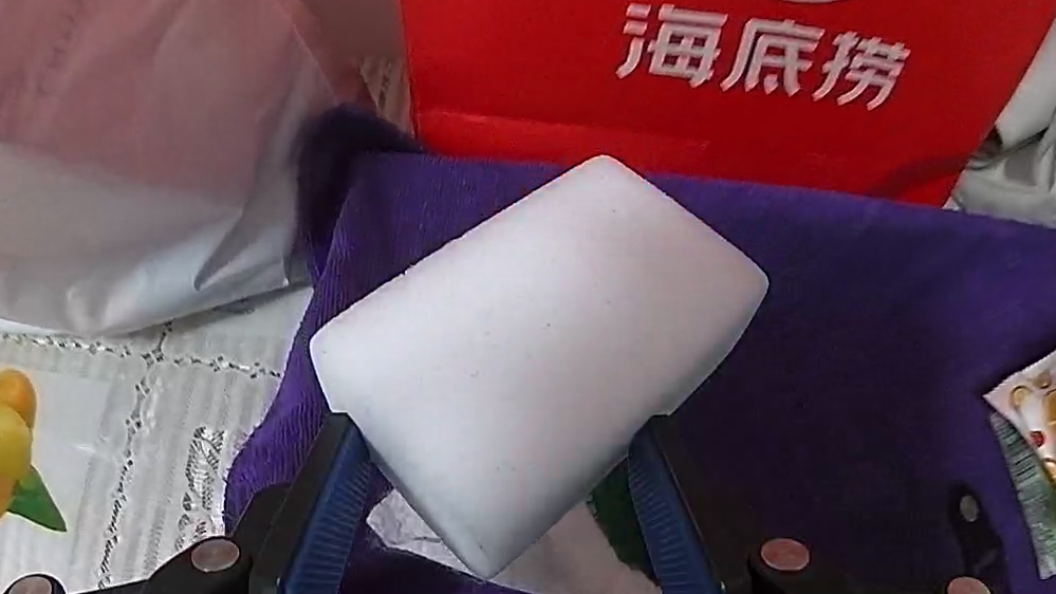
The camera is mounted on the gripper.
Which has the larger distance to the camera, the white Miniso bag at (23, 81) or the purple cloth at (846, 420)?
=> purple cloth
Does a 3.7 inches opening suffice to grasp the white sponge block at (499, 377) across its width?
=> yes
